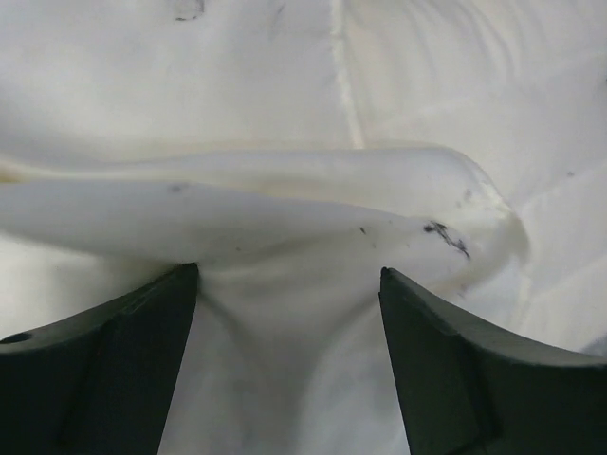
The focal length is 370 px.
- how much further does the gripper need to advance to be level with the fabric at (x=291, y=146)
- 48 mm
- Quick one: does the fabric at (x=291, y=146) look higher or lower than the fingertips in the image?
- higher
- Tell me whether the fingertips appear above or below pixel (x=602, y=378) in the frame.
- above
